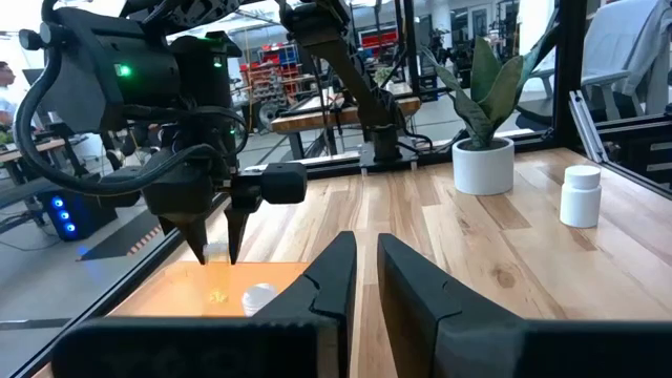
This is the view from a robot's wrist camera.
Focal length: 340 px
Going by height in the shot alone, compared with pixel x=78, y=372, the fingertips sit higher.
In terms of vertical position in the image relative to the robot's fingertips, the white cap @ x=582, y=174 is further up.
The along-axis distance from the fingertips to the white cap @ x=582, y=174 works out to 0.290 m.
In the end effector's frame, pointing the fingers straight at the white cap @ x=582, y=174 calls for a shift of 0.280 m to the right and 0.063 m down.
